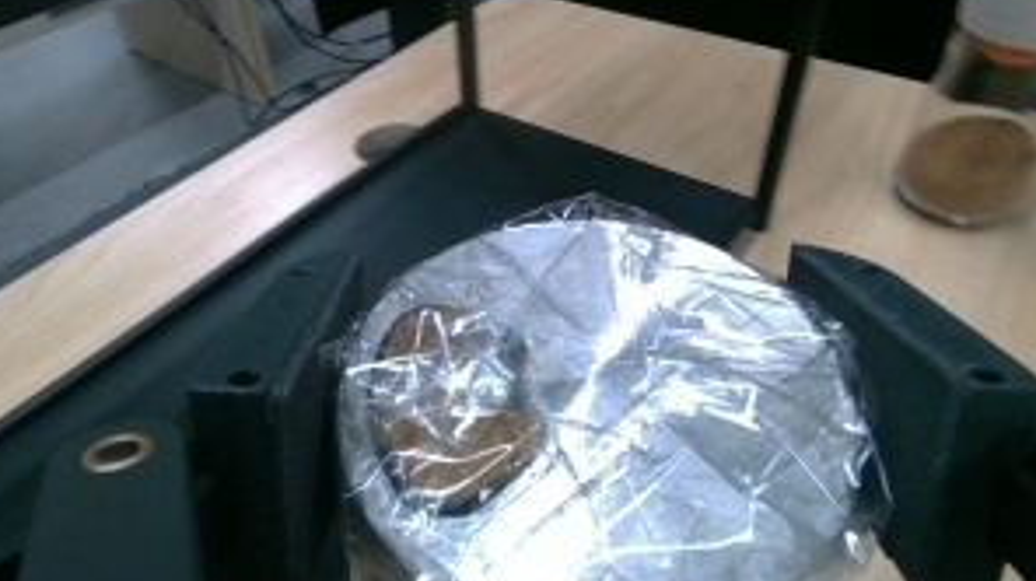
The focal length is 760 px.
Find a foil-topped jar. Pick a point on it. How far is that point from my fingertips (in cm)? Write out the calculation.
Where the fingertips would meet: at (558, 307), depth ≈ 11.4 cm
Foil-topped jar: at (603, 421), depth ≈ 7.6 cm
Forward = object depth − fingertip depth = 7.6 − 11.4 = -3.8 cm
Right of the fingertips ≈ 0.1 cm
Down from the fingertips ≈ 0.9 cm
Total distance = √(forward² + right² + down²) = √((-3.8)² + 0.1² + 0.9²) = 3.9 cm
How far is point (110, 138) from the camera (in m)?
1.82
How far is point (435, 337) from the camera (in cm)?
8.2
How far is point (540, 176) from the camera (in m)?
0.48
